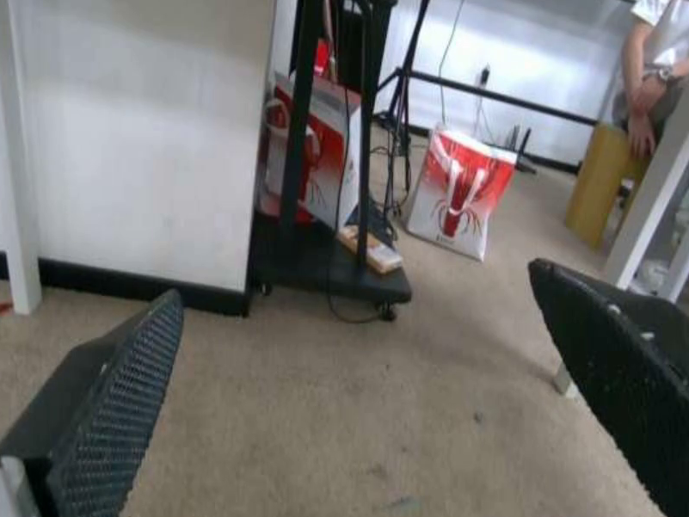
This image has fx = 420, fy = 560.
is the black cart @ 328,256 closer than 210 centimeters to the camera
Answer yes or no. yes
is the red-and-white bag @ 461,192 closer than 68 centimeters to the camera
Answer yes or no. no
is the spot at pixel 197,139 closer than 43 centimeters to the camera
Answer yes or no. no
